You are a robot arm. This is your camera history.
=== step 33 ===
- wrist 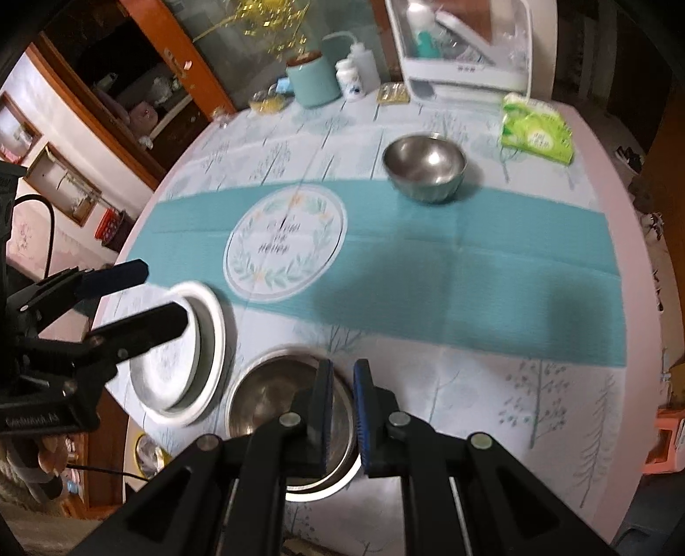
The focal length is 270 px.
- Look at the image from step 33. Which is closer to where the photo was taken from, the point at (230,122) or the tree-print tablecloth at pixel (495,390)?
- The tree-print tablecloth at pixel (495,390)
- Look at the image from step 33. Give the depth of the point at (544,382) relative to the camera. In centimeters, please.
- 20.1 centimetres
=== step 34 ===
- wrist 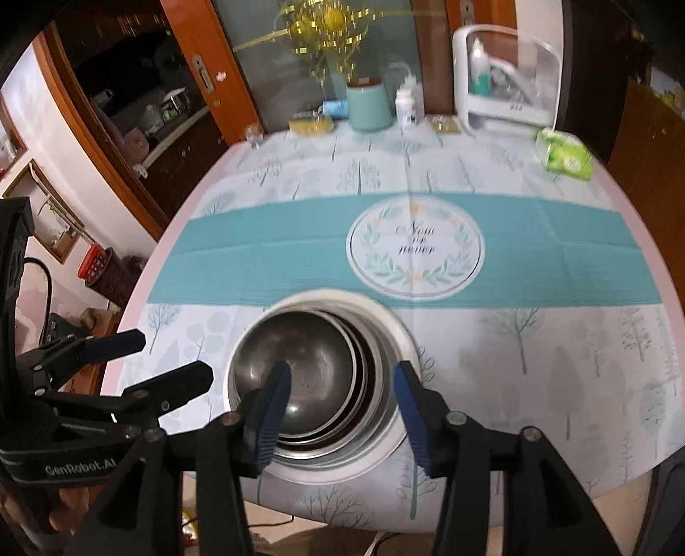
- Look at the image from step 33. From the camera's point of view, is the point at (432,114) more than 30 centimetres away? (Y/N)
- Y
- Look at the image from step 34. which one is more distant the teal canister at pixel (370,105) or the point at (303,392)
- The teal canister at pixel (370,105)
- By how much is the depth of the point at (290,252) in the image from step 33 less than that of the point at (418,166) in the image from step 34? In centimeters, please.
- 12.2 centimetres
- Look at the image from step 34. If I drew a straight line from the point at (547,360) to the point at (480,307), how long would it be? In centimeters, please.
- 11.1 centimetres
